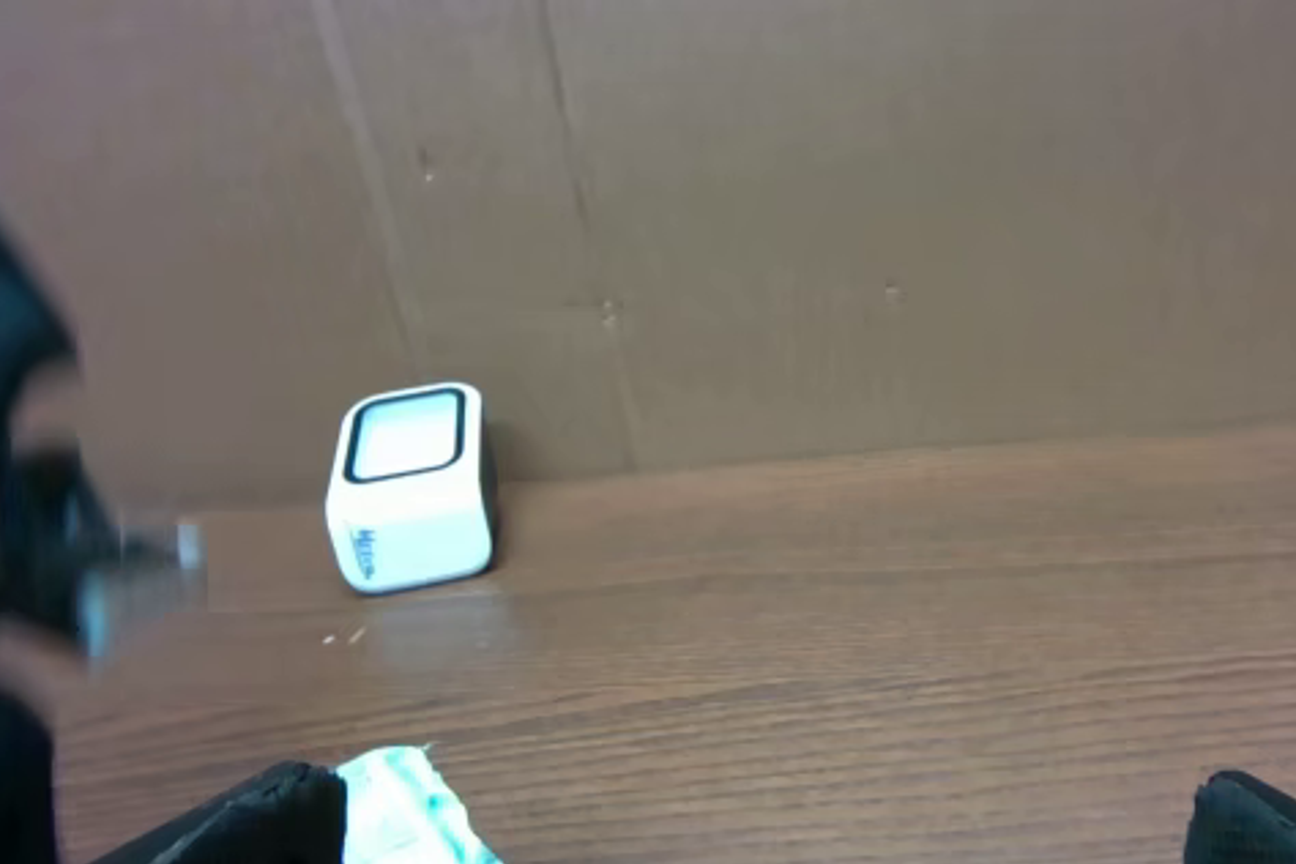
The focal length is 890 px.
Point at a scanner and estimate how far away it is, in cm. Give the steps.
Pixel: (408, 490)
Opposite edges: (326, 496), (487, 482)
Size in the image = sqrt((487 - 326)^2 + (496 - 482)^2) = 162 px
True size: about 9.3 cm
Distance from the camera = focal length * true size / size in the image = 890 * 9.3 / 162 = 51.1 cm
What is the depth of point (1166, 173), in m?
0.535
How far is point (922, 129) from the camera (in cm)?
53.7
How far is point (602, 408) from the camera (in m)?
0.638
